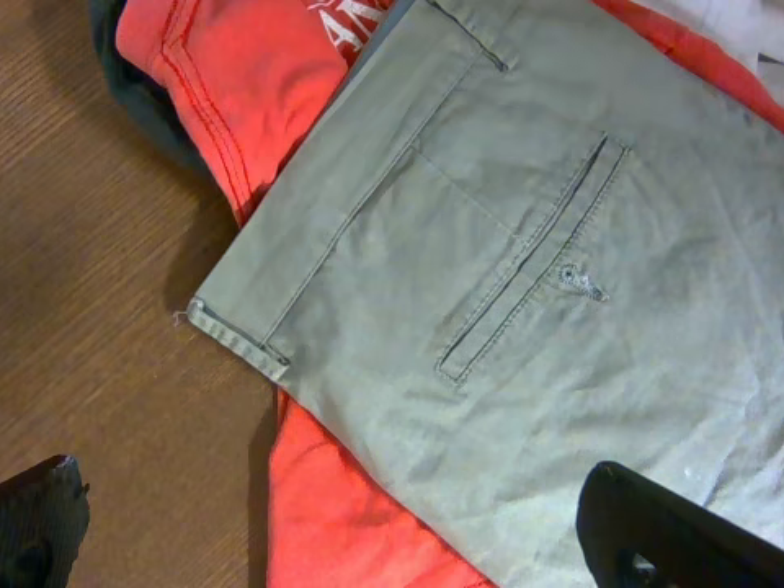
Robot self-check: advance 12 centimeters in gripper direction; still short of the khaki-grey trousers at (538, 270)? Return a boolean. True
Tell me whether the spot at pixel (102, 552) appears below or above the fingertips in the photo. Below.
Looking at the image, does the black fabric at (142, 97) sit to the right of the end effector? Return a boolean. False
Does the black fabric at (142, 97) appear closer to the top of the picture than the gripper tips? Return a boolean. True.
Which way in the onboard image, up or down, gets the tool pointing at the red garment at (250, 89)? Up.
